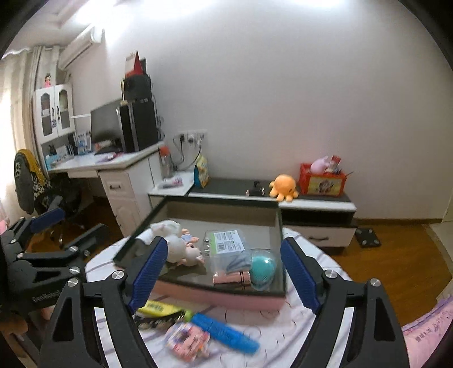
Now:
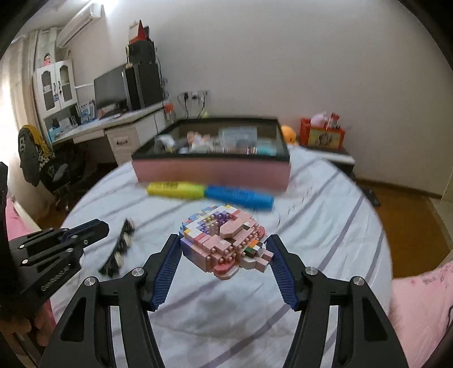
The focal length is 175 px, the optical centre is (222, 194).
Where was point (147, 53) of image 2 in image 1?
[143, 90]
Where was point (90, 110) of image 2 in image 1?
[87, 142]
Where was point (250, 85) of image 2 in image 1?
[249, 128]
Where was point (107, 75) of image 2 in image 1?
[103, 108]
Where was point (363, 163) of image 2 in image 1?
[365, 205]
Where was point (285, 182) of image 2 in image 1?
[277, 310]
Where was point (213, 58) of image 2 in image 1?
[210, 97]
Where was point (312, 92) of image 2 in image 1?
[313, 135]
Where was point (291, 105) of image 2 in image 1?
[291, 149]
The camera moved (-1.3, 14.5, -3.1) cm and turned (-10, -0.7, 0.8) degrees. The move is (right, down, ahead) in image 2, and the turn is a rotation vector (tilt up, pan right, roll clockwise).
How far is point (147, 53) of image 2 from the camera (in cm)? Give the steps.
Same point in image 1: (143, 90)
Lens distortion: too large to triangulate
Depth by eye ≈ 91.8 cm
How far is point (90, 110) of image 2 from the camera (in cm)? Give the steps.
Same point in image 1: (87, 142)
Lens distortion: too large to triangulate
Depth by eye ≈ 145.1 cm
